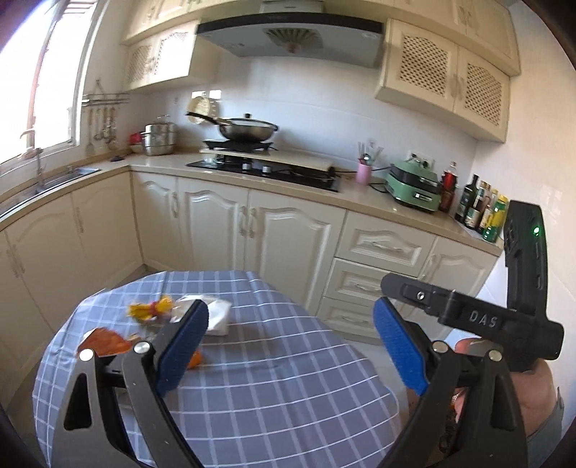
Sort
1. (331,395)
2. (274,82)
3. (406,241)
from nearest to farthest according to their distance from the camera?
(331,395), (406,241), (274,82)

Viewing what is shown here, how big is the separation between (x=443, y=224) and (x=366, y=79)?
3.094ft

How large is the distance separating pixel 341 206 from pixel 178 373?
825 mm

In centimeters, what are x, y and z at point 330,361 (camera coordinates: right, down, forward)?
(6.4, 18.9, 30.5)

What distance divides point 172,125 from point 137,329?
4.917ft

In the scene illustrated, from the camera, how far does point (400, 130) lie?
3.603ft

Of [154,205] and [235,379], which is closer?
[235,379]

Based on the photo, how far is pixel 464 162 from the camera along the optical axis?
3.401 feet

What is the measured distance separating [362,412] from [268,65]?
1654 mm

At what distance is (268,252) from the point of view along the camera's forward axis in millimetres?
1017

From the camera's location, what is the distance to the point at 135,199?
1108 millimetres

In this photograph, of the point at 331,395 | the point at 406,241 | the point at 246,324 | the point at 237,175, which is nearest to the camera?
the point at 331,395

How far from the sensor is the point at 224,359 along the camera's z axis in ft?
0.942

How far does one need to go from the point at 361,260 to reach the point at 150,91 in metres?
1.949

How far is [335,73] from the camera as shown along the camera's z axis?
1.042 m

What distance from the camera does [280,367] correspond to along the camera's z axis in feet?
0.953

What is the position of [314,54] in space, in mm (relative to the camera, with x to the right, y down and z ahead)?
(150, -1117, 978)

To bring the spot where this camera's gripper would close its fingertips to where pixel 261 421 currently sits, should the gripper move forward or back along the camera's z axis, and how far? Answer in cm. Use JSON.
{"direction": "forward", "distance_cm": 8.0}

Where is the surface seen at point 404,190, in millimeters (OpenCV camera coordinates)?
(511, -226, 878)

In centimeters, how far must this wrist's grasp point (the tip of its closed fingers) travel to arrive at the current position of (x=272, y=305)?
28.7

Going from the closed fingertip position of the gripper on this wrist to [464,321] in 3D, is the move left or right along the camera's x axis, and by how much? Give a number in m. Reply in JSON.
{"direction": "right", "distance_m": 0.106}

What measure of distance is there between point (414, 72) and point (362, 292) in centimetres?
111.7

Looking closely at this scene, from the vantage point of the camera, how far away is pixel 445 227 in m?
0.766

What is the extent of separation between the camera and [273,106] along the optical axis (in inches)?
48.52

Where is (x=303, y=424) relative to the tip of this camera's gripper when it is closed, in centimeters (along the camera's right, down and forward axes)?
(1.8, 20.0, 8.1)

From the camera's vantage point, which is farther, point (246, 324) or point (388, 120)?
point (388, 120)
